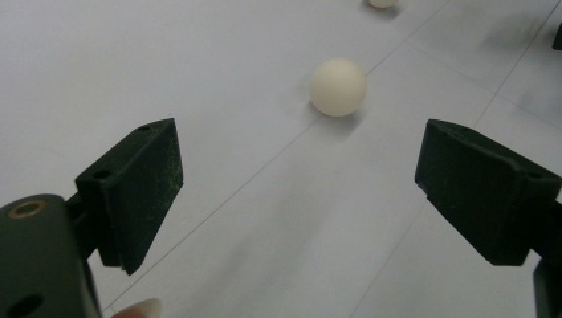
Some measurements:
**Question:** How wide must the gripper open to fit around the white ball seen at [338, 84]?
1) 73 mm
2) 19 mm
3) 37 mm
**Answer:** 3

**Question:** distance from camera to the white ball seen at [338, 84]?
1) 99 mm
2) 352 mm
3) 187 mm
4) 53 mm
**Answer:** 3

